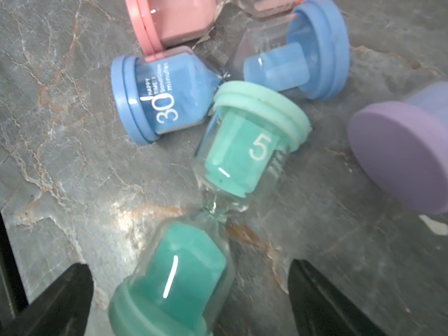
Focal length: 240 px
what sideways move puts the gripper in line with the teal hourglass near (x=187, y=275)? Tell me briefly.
0.2 centimetres to the left to line up with the teal hourglass near (x=187, y=275).
